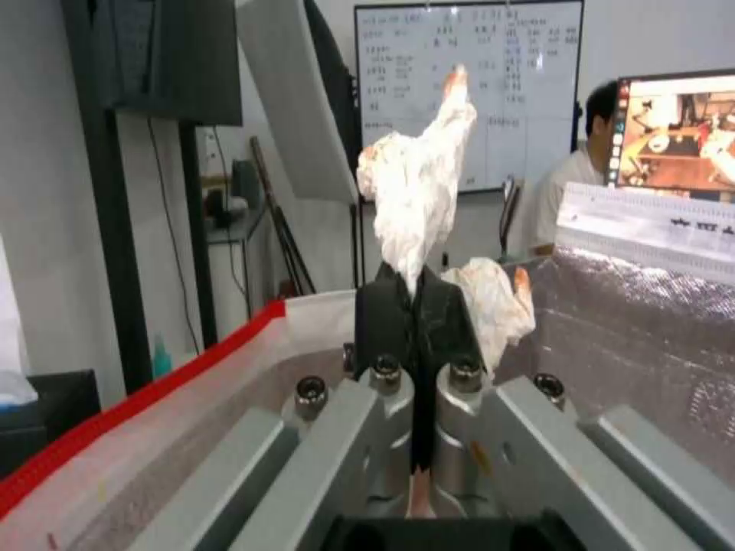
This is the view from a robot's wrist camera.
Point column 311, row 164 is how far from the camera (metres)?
Close to 1.764 metres.
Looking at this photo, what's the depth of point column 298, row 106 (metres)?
Estimated at 1.552 metres.
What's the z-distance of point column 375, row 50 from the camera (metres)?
2.483 metres, roughly.
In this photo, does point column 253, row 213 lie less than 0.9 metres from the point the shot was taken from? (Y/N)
N
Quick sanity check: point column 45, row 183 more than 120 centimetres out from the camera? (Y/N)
N
